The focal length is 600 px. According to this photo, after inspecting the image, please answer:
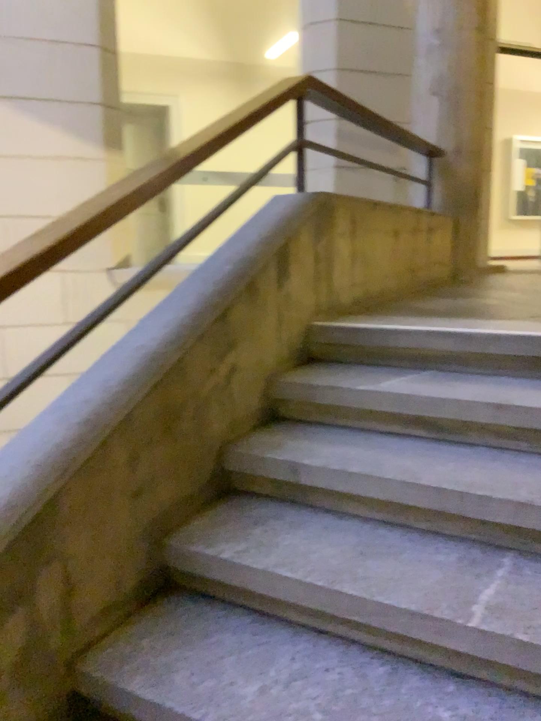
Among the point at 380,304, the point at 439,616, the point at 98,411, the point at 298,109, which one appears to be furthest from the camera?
the point at 380,304

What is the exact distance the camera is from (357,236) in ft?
9.22

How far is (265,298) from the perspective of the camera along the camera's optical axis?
208cm

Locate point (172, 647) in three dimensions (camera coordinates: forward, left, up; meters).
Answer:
(1.39, 0.22, -0.68)

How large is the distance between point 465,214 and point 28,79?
3.33m

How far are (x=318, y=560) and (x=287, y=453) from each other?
1.33ft

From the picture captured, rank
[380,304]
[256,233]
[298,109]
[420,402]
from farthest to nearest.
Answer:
1. [380,304]
2. [298,109]
3. [256,233]
4. [420,402]

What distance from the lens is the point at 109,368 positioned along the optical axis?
1684 mm

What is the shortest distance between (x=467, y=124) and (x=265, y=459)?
3838mm

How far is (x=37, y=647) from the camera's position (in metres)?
1.29

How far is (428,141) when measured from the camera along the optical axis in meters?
4.32

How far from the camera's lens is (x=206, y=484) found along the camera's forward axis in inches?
72.0

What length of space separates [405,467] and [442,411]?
28cm

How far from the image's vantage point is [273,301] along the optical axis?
84.0 inches

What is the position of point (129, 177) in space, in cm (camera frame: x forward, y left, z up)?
(167, 39, 48)

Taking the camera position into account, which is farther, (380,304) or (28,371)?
(380,304)

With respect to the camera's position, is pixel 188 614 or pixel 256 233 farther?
pixel 256 233

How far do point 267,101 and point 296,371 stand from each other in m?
0.98

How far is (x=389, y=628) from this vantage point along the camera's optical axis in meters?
1.36

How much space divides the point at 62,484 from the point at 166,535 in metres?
0.40

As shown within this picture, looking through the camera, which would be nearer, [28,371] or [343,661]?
[343,661]

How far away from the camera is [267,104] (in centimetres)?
218

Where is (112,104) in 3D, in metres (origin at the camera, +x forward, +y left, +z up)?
(4.53, 1.17, 1.86)
